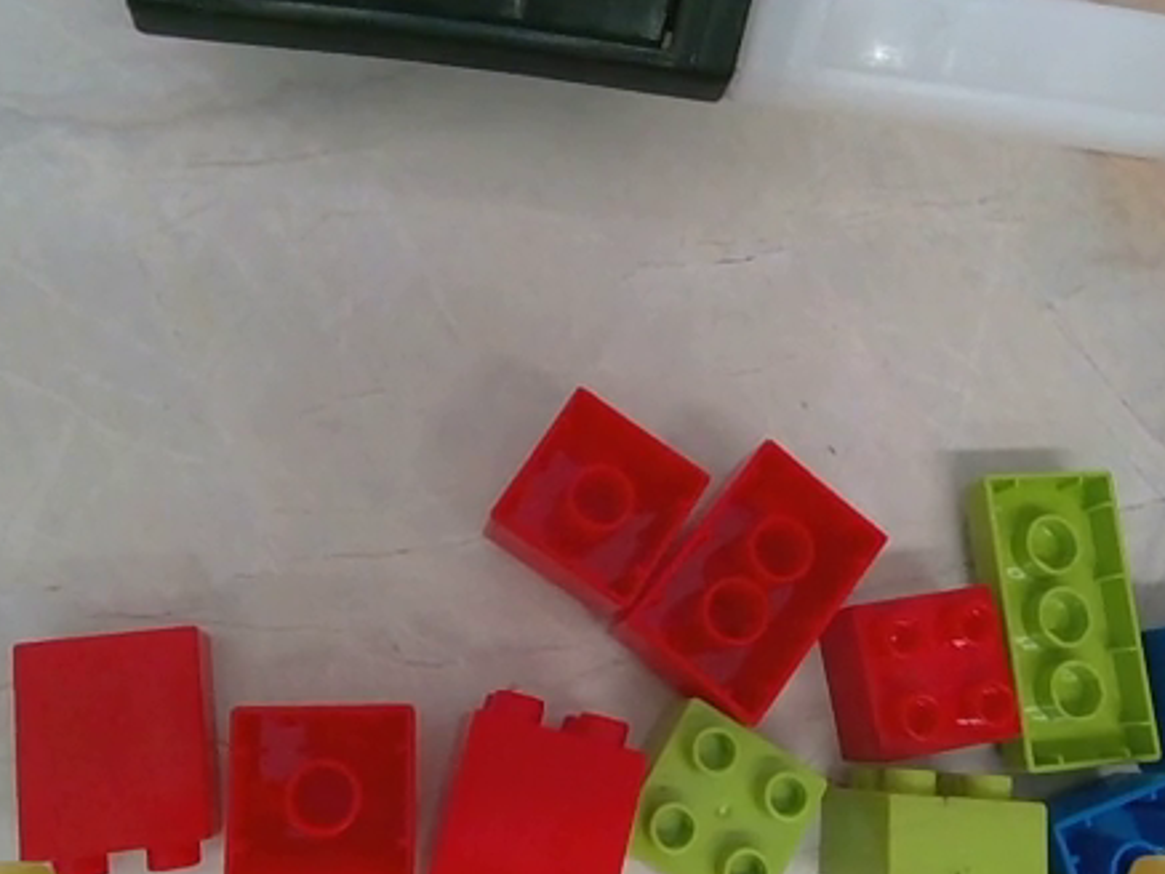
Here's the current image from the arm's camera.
Give your best guess for how wide the smooth-sided red lego at <113, 707> is. Spell it out. -> three centimetres
Determine the distance from the smooth-sided red lego at <113, 707> to the white open-topped rectangular plastic bin at <1110, 14>. Spell it out. -> twenty-four centimetres
Which of these is closer to the viewer: the white open-topped rectangular plastic bin or the smooth-sided red lego at <113, 707>? -> the smooth-sided red lego
